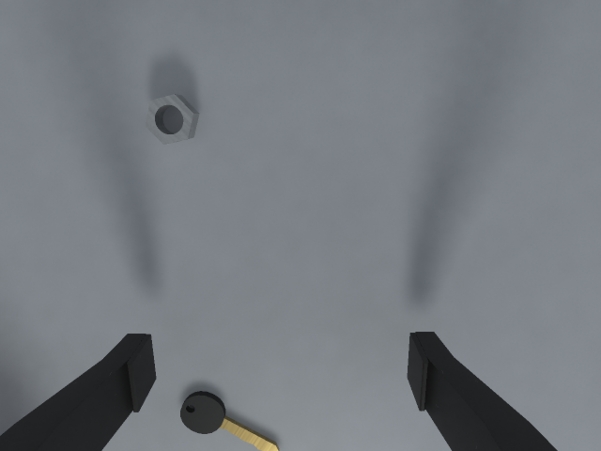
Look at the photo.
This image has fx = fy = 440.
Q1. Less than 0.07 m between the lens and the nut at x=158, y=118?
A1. No

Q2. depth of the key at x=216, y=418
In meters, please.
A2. 0.194 m, roughly.

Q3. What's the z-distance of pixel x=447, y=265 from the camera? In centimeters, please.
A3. Its depth is about 17.6 cm.

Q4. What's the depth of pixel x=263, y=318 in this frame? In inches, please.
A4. 7.3 in from the camera.

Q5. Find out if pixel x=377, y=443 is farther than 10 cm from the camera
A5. Yes

